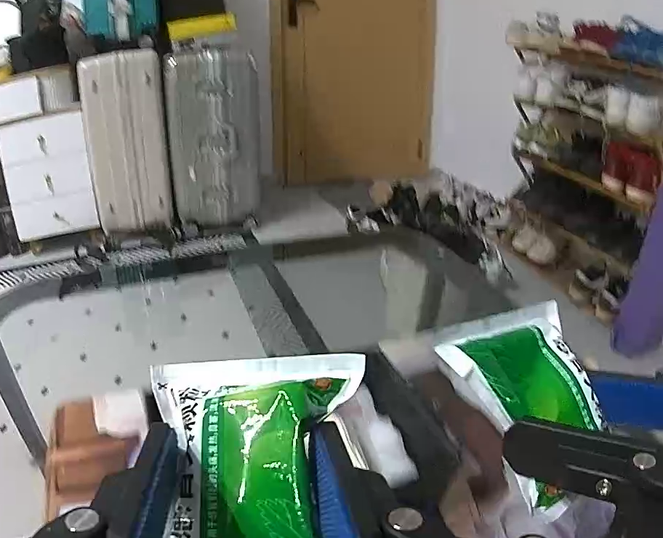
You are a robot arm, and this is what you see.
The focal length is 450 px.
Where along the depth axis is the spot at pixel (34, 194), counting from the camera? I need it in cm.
139.6 centimetres
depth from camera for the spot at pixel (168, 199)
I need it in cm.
162.1 centimetres
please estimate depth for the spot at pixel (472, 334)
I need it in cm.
15.1 centimetres
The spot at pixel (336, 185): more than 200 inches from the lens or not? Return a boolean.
False
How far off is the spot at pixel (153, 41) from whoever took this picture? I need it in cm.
139.4 centimetres
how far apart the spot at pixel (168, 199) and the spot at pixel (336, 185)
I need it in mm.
1013 millimetres
